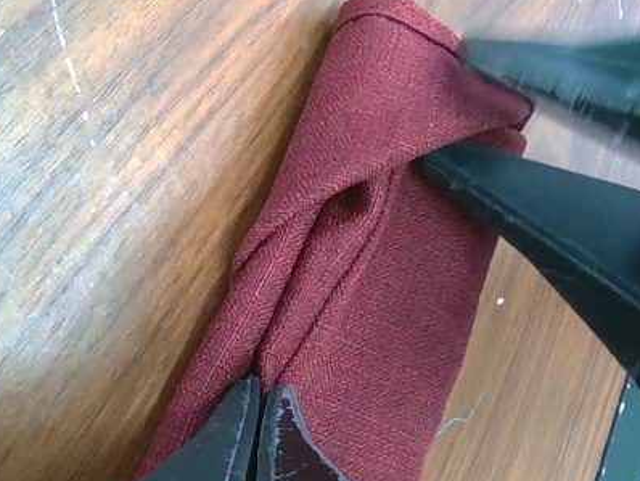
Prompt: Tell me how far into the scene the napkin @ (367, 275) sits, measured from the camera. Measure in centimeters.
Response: 17.0

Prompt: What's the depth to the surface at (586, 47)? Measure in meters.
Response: 0.162

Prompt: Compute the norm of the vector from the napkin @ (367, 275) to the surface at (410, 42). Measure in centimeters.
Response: 6.3

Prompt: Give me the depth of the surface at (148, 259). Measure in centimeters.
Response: 13.5

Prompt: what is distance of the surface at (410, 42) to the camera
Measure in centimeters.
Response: 17.3

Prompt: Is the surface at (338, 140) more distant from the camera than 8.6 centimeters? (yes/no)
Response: yes

